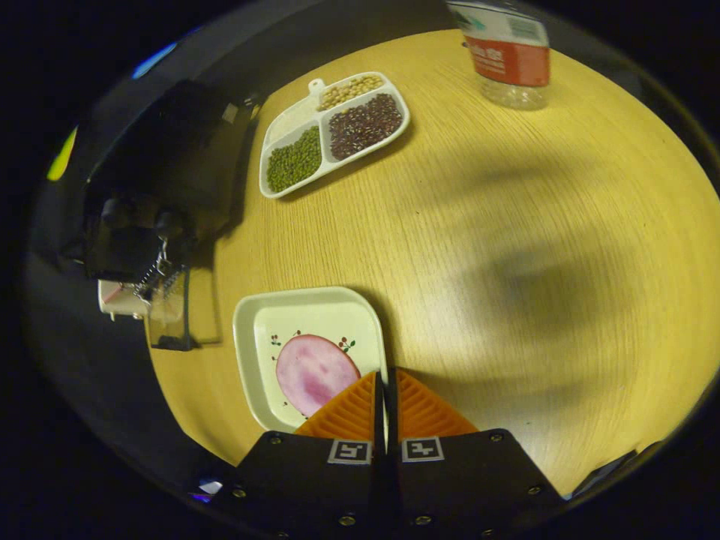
Question: Point to a plate. Don't guess: give 'unknown' if it isn't shown.
Answer: (260, 315)

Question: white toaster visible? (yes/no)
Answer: no

Question: Work out how far the pink round slice is from the camera's viewpoint. Don't guess: give 'unknown' if it isn't shown.
Answer: 15.9 centimeters

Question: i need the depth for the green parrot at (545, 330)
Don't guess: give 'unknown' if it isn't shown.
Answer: unknown

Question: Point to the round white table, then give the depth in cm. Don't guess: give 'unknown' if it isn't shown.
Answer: unknown

Question: What's the distance from my viewpoint to pixel (529, 349)?
Answer: 10.2 centimeters

Question: Find the distance between the table at (536, 247) and the camera. Don't guess: give 'unknown' if it isn't shown.
Answer: 10.8 centimeters

